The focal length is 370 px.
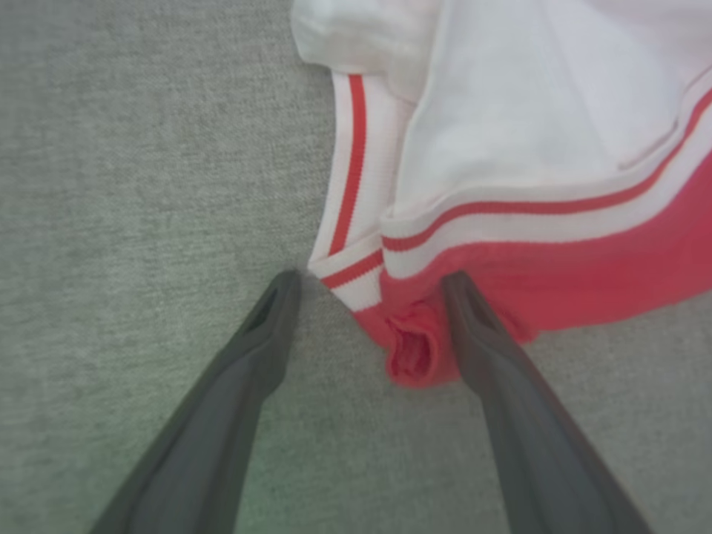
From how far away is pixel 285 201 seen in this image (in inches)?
3.89

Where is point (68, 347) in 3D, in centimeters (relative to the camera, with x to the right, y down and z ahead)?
(-7.3, 2.0, 9.6)

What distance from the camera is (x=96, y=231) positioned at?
9.7cm

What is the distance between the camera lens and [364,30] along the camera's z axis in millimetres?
90

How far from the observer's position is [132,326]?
0.097 metres

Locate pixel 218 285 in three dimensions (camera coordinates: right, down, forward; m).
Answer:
(-0.036, 0.005, 0.098)

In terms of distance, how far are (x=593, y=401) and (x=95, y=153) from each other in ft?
0.514

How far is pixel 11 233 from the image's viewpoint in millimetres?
97

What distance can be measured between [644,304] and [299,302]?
10.2 cm

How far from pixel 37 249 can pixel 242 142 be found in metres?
0.059

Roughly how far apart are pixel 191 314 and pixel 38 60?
0.082 m

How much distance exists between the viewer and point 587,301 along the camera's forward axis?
100 millimetres

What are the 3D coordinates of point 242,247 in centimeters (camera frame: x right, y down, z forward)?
(-3.0, -0.5, 9.8)

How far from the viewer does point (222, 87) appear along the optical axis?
100 mm

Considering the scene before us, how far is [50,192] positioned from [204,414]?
0.076 m

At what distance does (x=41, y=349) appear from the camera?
9.6 centimetres

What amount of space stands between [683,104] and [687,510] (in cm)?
13.1

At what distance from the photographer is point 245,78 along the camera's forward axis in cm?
10.0
